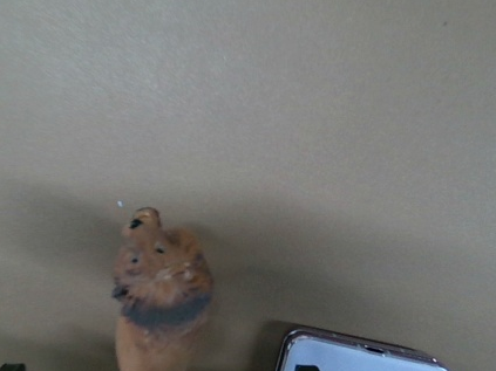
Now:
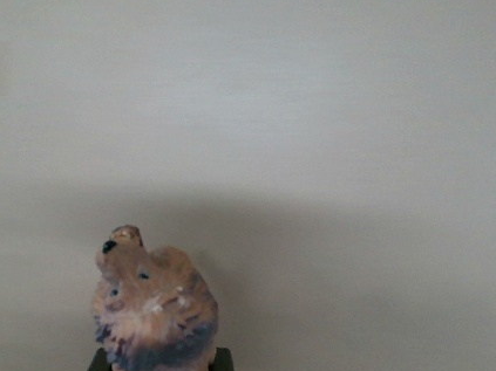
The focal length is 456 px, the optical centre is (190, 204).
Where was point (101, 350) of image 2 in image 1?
on the gripper
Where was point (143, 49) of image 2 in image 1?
out of view
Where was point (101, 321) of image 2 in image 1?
moved
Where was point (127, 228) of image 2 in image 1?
moved
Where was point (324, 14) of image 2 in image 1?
out of view
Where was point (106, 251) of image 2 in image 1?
moved
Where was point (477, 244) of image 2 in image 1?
out of view
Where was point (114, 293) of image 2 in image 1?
moved
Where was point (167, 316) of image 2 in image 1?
moved
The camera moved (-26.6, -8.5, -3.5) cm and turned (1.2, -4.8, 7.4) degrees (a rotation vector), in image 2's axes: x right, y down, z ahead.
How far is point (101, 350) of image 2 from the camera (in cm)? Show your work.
In image 1: it moves with the camera, so can't triangulate
Depth: about 16.0 cm
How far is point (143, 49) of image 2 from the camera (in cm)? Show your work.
In image 1: out of view, so can't triangulate
Depth: about 23.8 cm
